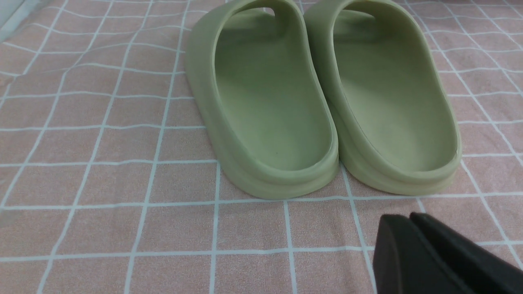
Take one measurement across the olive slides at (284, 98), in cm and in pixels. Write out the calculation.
Actual span ~ 20.9 cm
Edges: (196, 101), (443, 93)
Apparent span = sqrt((443 - 196)**2 + (101 - 93)**2) = 247 px
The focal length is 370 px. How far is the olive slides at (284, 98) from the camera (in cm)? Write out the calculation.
Distance = focal length * actual span / apparent span = 370 * 20.9 / 247 = 31.3 cm
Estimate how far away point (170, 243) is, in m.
0.24
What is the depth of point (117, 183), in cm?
26.9
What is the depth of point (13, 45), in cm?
39.4
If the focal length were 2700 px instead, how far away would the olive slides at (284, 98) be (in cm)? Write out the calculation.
Distance = focal length * actual span / apparent span = 2700 * 20.9 / 247 = 228.5 cm
